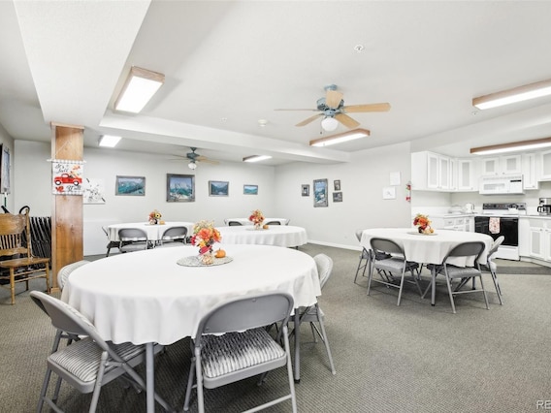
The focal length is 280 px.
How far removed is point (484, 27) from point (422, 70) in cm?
71

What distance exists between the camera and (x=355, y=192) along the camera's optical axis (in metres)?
7.22

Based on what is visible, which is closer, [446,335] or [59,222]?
[446,335]

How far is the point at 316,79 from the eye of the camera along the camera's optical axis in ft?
10.0

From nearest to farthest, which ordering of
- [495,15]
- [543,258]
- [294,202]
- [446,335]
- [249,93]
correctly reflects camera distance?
[495,15] → [446,335] → [249,93] → [543,258] → [294,202]

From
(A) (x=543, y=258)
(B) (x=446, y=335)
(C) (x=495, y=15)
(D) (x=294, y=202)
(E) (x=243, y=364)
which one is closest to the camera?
(E) (x=243, y=364)

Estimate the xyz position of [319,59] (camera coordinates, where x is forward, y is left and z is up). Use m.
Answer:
(2.65, -0.42, 1.40)

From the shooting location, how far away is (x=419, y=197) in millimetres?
6133

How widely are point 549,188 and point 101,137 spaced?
9044 millimetres

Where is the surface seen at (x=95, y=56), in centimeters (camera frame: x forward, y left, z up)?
(224, 139, 116)

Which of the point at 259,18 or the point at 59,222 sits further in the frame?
the point at 59,222

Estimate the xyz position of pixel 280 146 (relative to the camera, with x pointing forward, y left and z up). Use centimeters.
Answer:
(606, -13, 129)

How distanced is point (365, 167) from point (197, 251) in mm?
5472

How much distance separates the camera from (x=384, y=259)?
388 centimetres

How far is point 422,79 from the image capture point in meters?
3.03

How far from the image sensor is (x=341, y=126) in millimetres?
4973

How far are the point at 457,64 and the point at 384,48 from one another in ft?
2.89

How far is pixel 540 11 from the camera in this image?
1938 mm

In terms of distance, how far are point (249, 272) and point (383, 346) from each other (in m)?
1.43

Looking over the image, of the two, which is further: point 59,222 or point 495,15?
point 59,222

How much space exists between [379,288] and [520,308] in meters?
1.56

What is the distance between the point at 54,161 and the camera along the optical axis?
4.02 m

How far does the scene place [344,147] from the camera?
677 cm
